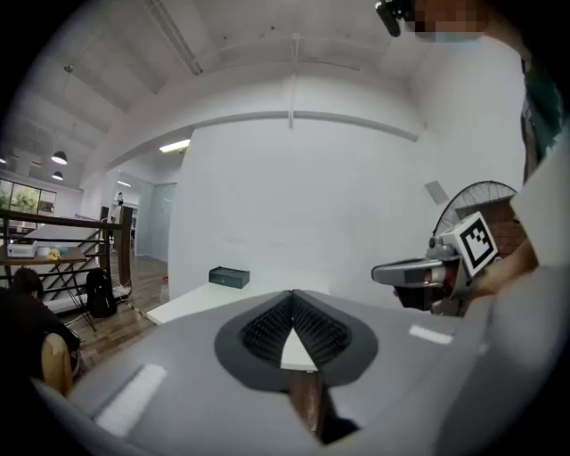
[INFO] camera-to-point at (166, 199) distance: 126.3 inches
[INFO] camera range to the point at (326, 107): 36.4 inches
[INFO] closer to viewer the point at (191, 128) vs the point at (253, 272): the point at (253, 272)
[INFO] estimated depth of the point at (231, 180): 38.3 inches
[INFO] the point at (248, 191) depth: 37.6 inches
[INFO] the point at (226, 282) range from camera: 30.2 inches
